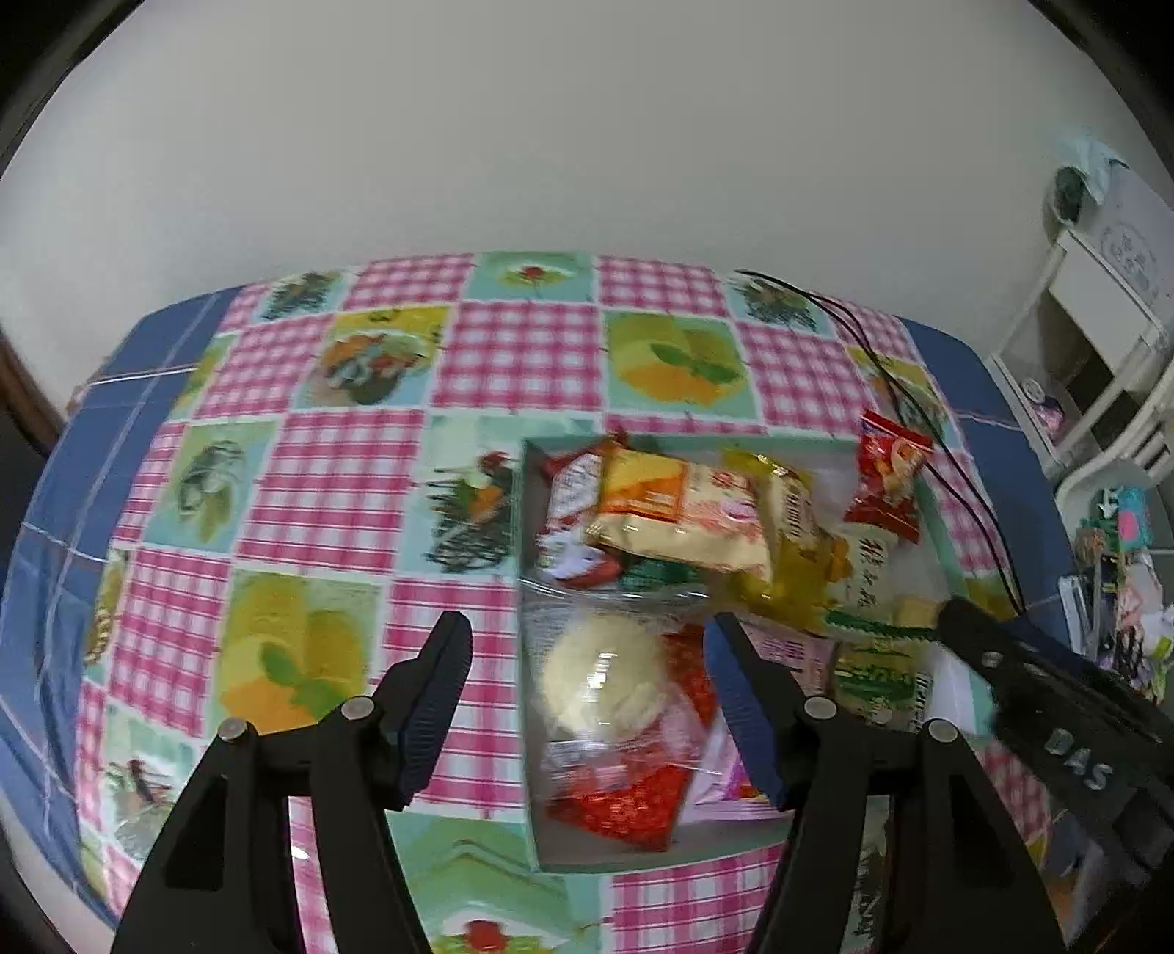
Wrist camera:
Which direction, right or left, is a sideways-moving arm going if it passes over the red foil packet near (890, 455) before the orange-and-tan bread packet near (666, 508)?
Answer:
left
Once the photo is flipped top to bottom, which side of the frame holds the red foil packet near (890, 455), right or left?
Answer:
right
